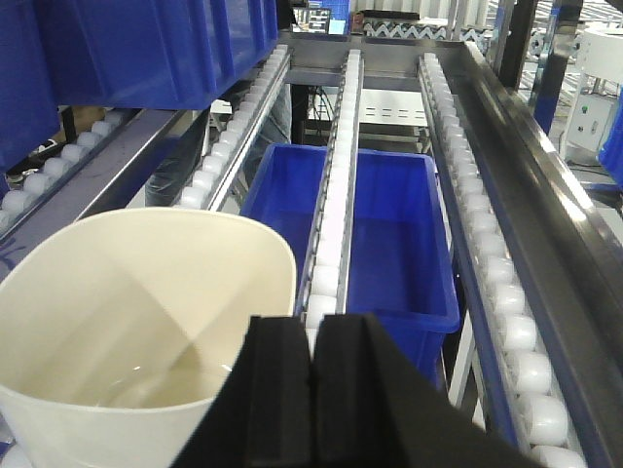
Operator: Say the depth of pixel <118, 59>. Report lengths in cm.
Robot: 56.8 centimeters
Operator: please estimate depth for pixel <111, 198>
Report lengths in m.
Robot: 0.465 meters
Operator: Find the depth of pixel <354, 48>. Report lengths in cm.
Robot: 100.6 centimeters
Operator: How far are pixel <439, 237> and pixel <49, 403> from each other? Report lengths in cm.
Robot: 74.9 centimeters
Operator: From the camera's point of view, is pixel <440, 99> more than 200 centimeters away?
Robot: no
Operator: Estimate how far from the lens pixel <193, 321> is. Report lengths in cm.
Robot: 30.4 centimeters
